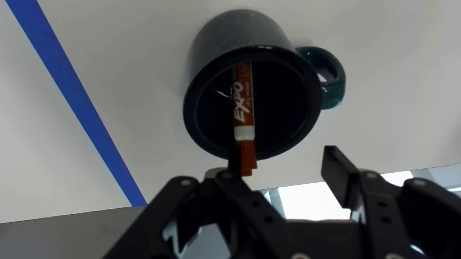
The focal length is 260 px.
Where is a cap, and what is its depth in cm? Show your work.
Location: (248, 153)
Edges: (244, 140), (251, 175)
Apparent size = √((251 − 244)² + (175 − 140)²) = 36 px
Actual size ≈ 2.7 cm
Distance = focal length × actual size ÷ apparent size = 260 × 2.7 ÷ 36 = 19.5 cm
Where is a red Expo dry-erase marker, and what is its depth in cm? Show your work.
Location: (245, 104)
Edges: (234, 120), (254, 119)
Apparent size = √((254 − 234)² + (120 − 119)²) = 20 px
Actual size ≈ 1.6 cm
Distance = focal length × actual size ÷ apparent size = 260 × 1.6 ÷ 20 = 20.8 cm
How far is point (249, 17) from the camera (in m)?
0.209
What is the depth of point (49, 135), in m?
0.301
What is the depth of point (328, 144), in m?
0.351
